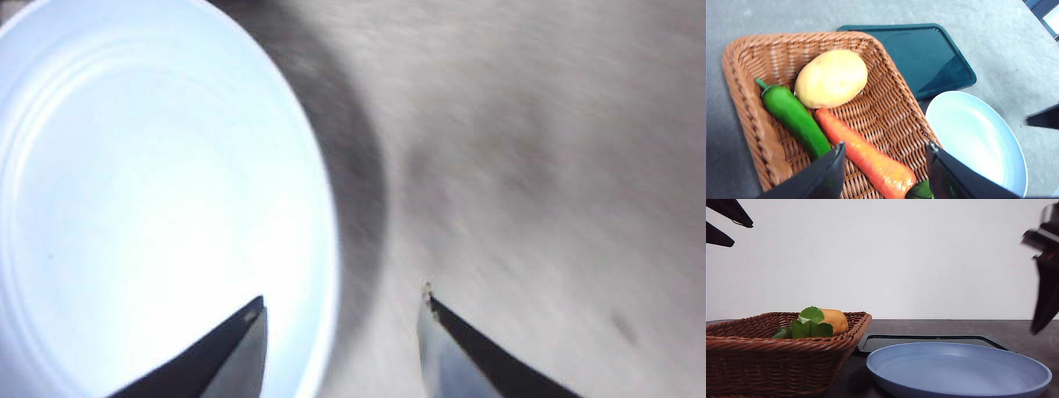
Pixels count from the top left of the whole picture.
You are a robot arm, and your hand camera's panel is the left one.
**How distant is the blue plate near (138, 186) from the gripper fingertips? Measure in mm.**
roughly 134mm

